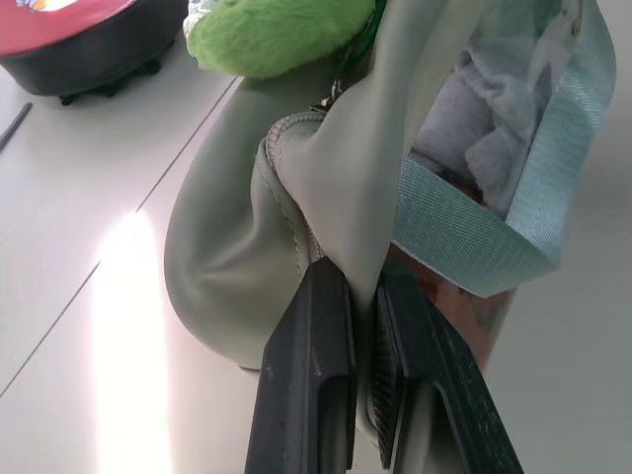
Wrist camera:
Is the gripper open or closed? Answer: The gripper is closed on a fold of grey-green material.
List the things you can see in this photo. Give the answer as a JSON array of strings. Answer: ["grey-green zippered bag", "fuzzy green item", "clear bag with teal strap trim", "grey cloth", "red and black round object", "black gripper fingers", "white surface"]
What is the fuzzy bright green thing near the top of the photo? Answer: A plush, furry item
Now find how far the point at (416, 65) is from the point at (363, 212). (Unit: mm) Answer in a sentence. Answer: Measured point to point, the point at (363, 212) and the point at (416, 65) are 42 mm apart.
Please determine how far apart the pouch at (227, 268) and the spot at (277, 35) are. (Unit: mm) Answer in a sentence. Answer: The straight-line distance between the pouch at (227, 268) and the spot at (277, 35) is 61 mm.
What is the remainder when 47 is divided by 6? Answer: 5
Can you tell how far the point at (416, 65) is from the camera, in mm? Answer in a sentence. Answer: The image puts the point at (416, 65) at a depth of 92 mm.
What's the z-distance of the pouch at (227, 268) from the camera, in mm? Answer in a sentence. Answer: The range from the camera to the pouch at (227, 268) is 103 mm.
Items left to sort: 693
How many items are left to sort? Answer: 693 items
